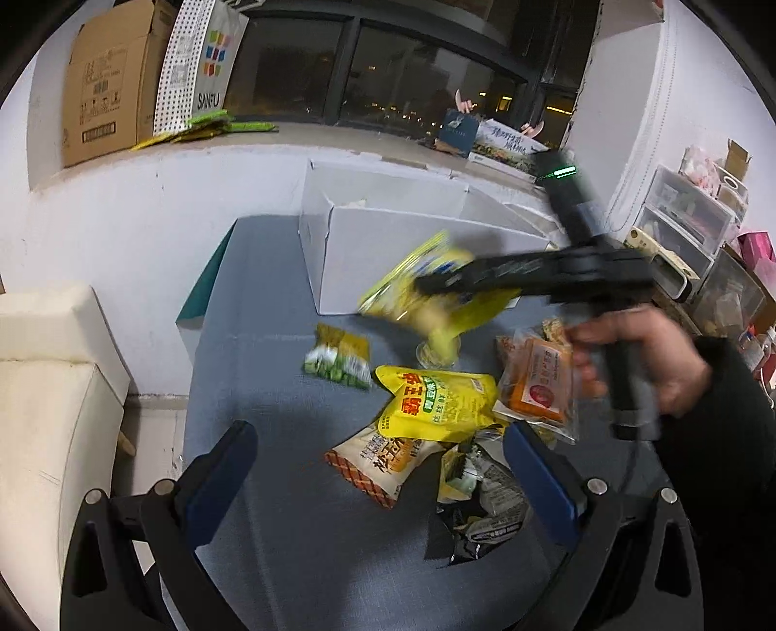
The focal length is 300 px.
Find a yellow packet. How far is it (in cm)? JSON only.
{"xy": [437, 403], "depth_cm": 22.5}
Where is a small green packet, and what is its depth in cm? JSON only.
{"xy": [340, 357], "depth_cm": 24.1}
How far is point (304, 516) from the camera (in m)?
0.16
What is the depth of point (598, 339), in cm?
15.4
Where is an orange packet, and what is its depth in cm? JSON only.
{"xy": [543, 384], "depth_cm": 24.4}
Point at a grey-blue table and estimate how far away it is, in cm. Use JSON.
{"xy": [272, 340], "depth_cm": 26.3}
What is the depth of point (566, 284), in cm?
14.7
